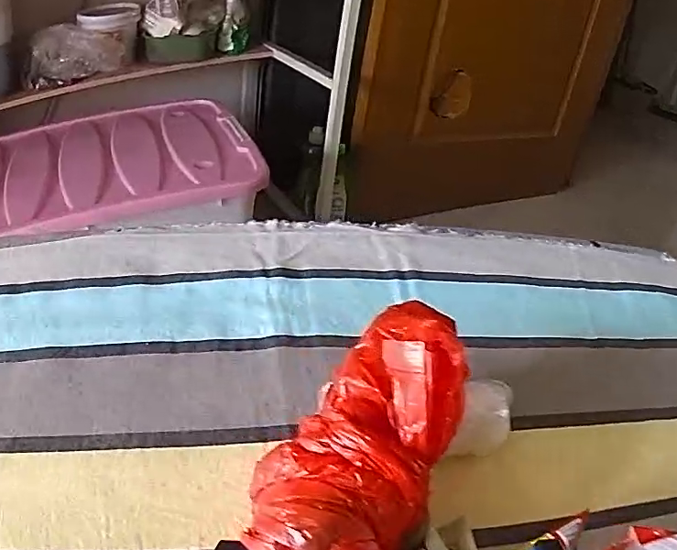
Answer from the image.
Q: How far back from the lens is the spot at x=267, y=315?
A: 26.6 centimeters.
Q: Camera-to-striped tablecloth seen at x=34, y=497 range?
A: 17.6 centimeters.
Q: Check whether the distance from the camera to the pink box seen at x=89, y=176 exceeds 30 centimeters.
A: Yes.
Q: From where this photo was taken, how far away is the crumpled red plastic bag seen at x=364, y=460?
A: 14.8 centimeters.
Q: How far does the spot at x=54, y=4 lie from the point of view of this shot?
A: 95.7 centimeters.
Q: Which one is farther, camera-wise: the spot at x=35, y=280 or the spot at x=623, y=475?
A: The spot at x=35, y=280.
